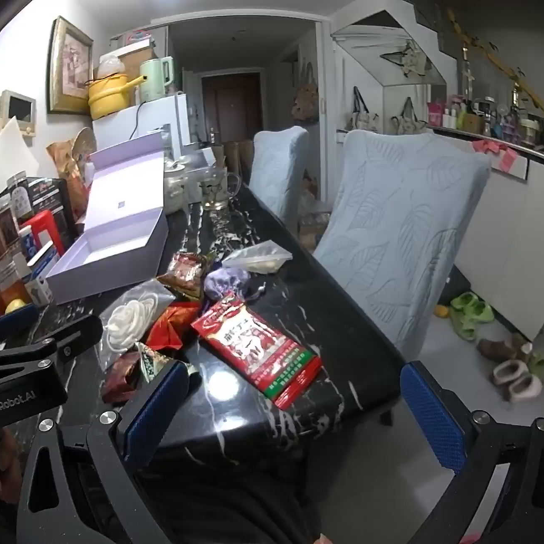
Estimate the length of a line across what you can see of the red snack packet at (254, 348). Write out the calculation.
True size ≈ 5.2 cm
Endpoints: (236, 369), (273, 328)
Size in pixels = √((273 − 236)² + (369 − 328)²) = 55 px
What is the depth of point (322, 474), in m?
0.70
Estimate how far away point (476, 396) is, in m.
0.87
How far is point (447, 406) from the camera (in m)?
0.07
